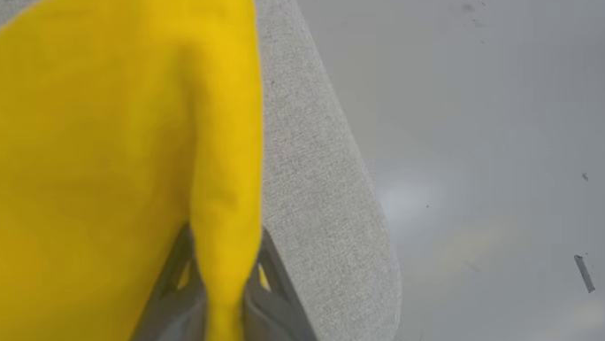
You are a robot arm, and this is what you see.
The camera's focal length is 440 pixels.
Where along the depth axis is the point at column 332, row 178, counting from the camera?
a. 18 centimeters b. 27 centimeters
b
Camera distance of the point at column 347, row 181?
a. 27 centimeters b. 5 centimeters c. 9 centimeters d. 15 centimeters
a
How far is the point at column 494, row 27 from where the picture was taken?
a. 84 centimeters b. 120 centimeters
a
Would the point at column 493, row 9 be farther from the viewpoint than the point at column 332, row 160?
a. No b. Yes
b
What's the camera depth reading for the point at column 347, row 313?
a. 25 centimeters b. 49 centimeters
a
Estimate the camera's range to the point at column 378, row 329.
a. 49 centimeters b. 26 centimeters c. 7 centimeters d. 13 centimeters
b
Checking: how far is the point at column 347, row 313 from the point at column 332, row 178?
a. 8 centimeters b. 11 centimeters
a
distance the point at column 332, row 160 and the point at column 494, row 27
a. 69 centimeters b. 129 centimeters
a
